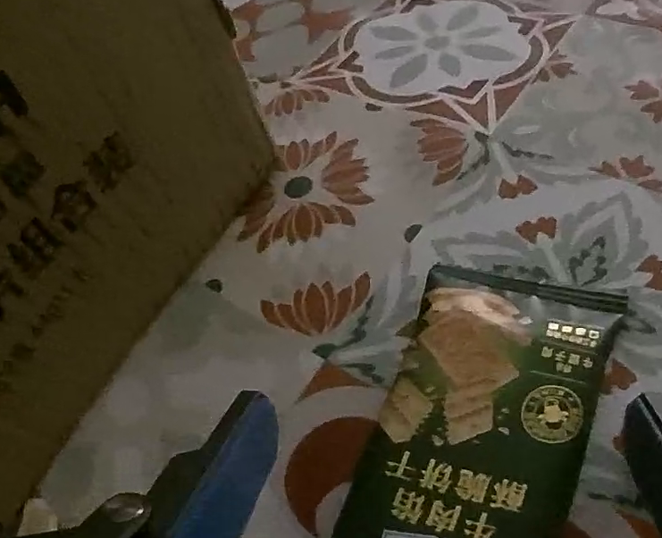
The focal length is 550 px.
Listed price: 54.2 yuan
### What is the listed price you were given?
54.2 yuan

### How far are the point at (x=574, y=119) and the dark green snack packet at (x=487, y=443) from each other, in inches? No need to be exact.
5

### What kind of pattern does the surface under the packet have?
It has a floral pattern in orange-red, grey and white.

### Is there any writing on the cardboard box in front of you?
Yes, there is dark writing on it.

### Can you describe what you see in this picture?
A green packet with crackers pictured on it lies on a flower-patterned surface beside a brown cardboard box, with parts of my gripper showing at the bottom and right edges.

